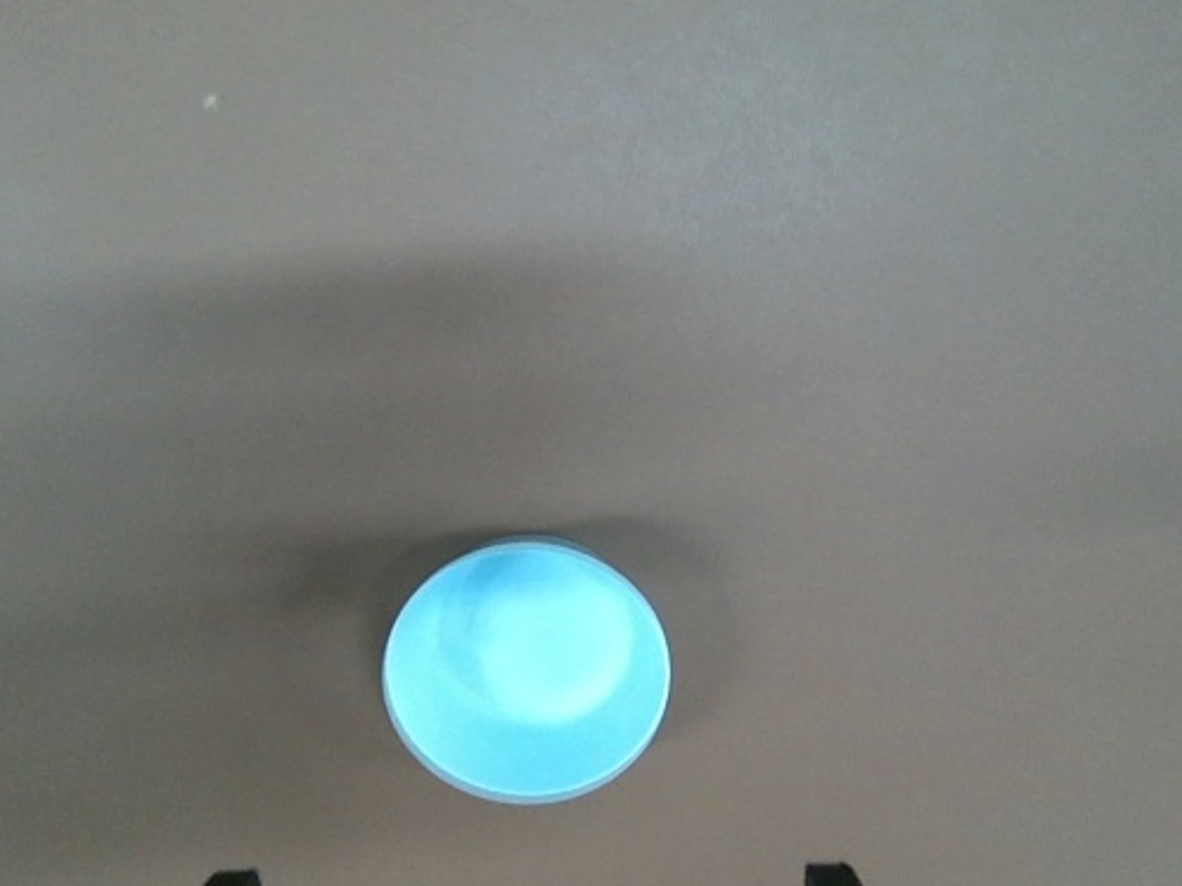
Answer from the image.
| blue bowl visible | true |
